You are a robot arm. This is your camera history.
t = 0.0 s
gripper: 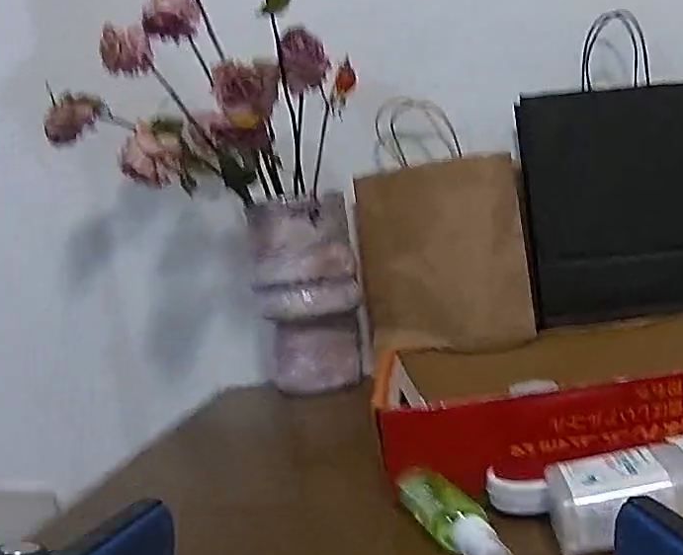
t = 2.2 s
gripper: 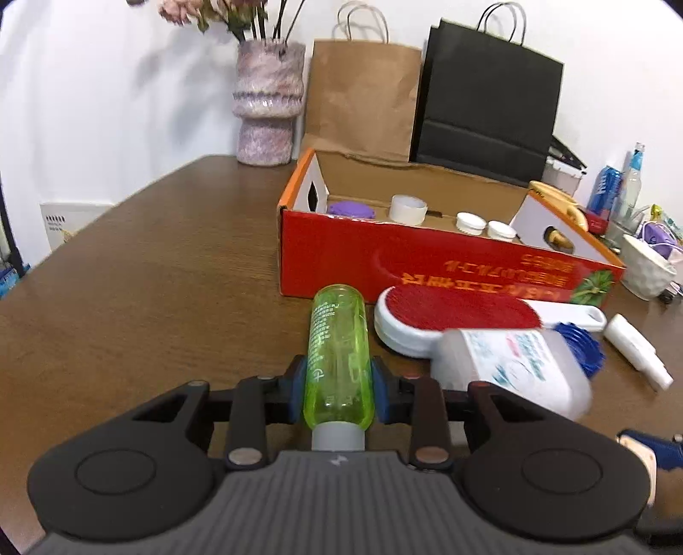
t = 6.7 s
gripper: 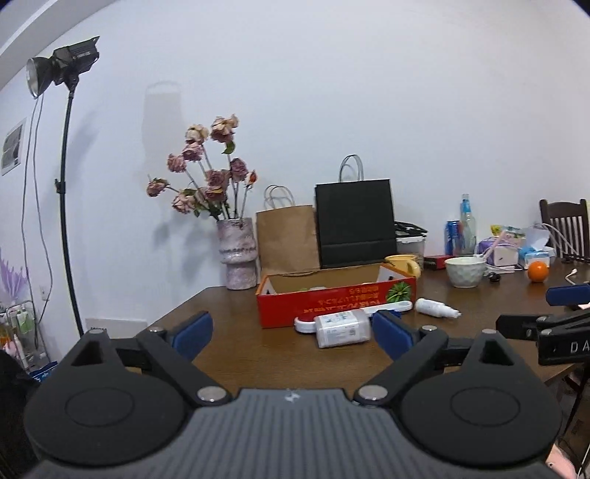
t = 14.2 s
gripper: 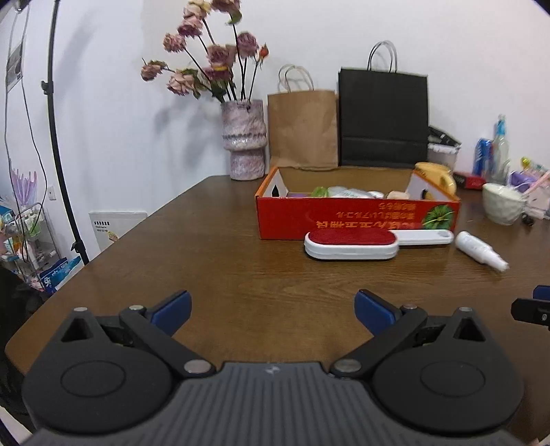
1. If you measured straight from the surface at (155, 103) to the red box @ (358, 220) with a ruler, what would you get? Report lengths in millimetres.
About 840mm
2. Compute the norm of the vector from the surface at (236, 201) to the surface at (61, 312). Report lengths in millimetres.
About 427mm
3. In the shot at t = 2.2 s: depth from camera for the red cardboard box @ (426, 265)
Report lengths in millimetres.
About 219mm
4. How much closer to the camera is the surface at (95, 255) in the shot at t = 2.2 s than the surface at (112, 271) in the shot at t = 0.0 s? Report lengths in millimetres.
791mm
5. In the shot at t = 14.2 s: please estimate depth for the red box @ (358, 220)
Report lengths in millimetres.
About 358mm
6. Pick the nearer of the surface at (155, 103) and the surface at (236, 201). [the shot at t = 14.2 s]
The surface at (236, 201)
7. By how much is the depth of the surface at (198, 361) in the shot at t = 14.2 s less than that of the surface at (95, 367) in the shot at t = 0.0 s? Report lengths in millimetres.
1002mm
